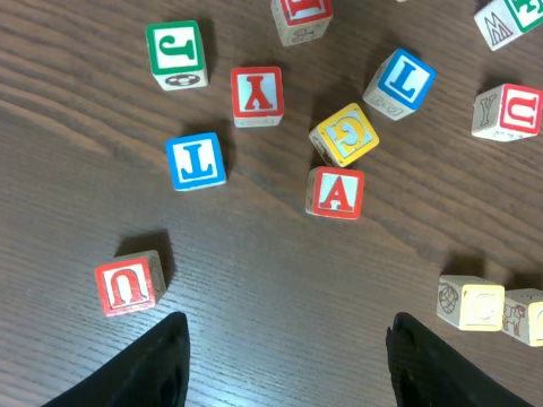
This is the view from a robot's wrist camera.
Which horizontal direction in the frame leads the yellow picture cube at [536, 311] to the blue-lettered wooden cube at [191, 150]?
left
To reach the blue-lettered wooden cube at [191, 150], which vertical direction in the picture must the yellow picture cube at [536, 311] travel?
up
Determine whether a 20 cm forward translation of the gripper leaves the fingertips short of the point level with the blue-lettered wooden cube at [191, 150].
no
